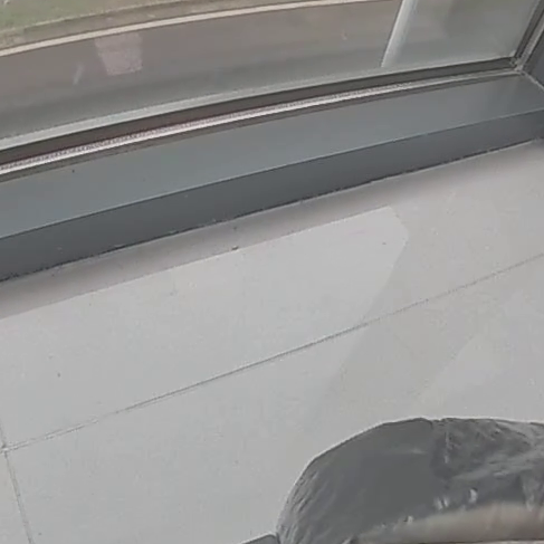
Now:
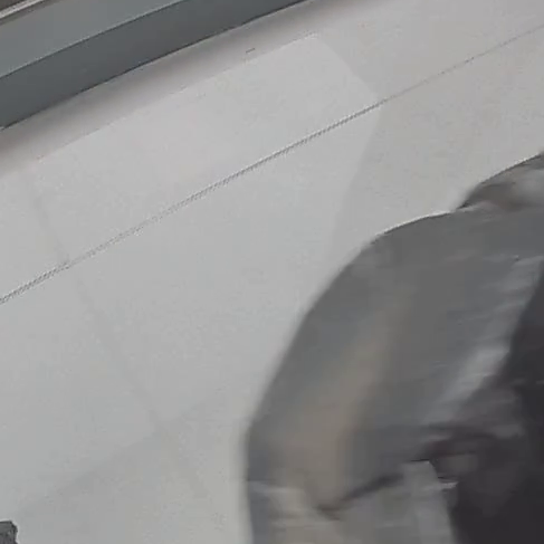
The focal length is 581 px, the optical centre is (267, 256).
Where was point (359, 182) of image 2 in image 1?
[316, 412]
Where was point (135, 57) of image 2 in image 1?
[120, 238]
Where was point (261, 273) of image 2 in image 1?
[195, 496]
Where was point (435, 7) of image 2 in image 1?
[438, 221]
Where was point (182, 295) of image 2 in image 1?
[111, 504]
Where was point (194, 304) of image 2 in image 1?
[121, 516]
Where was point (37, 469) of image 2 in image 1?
out of view
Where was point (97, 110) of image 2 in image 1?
[72, 286]
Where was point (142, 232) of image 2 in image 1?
[86, 429]
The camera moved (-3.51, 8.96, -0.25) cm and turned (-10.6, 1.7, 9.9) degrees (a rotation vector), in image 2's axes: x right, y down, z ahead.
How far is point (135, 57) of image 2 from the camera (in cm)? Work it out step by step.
Match in image 1: (120, 238)
Lens distortion: too large to triangulate
Depth ≈ 47.9 cm
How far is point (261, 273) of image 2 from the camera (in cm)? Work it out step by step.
Match in image 1: (195, 496)
Lens distortion: too large to triangulate
Depth ≈ 41.7 cm
